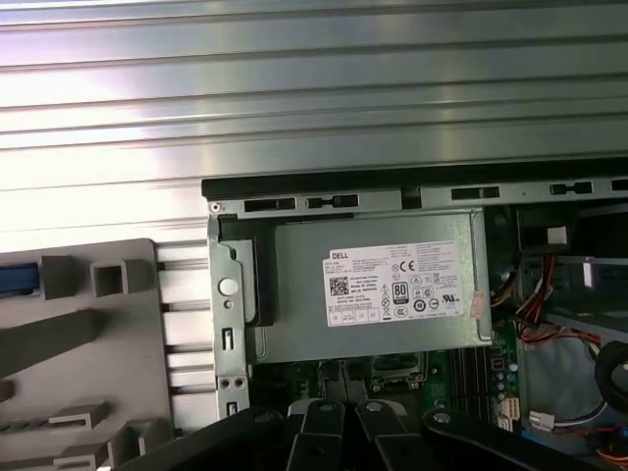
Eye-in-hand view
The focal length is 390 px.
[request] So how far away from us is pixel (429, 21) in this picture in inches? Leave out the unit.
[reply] 15.0
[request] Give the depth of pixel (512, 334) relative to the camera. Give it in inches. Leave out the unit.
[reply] 14.2
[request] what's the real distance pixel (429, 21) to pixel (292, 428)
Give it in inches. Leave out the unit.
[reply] 15.9
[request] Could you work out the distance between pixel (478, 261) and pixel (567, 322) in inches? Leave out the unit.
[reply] 6.0
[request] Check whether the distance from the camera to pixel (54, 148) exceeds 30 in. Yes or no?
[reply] No.
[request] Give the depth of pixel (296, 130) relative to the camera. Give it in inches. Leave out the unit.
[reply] 14.8
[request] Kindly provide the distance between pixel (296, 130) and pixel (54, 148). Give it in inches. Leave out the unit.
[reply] 9.1
